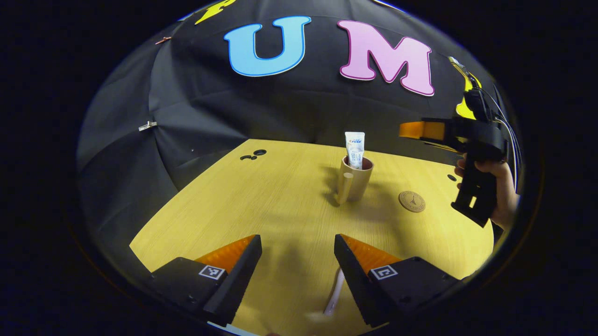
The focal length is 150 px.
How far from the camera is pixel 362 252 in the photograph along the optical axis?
0.333 ft

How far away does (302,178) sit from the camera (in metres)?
0.422

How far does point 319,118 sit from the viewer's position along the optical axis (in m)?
0.520

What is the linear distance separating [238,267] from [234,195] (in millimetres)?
296

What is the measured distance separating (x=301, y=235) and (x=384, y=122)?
50.4 cm

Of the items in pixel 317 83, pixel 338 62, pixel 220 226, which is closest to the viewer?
pixel 220 226

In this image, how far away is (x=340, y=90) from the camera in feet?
1.358

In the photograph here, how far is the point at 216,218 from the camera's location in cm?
28.2

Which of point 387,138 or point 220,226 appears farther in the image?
point 387,138

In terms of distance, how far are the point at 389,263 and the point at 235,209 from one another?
1.039 feet

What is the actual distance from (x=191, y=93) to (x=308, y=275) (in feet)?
2.594

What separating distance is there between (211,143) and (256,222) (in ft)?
1.687

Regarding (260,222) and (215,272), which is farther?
(260,222)

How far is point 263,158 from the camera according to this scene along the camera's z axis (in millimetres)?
524

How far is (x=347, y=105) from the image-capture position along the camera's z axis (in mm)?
450

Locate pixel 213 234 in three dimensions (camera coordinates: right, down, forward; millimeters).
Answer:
(-172, 145, 245)

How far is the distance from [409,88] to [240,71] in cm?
59.6

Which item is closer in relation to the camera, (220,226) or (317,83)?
(220,226)

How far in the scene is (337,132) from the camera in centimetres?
54.8

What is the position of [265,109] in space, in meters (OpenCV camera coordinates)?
(-0.125, -0.271, 0.522)

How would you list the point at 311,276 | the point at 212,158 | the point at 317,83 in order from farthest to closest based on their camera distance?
the point at 212,158, the point at 317,83, the point at 311,276

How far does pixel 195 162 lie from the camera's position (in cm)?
58.8

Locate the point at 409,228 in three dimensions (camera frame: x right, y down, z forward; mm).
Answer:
(250, 146, 245)
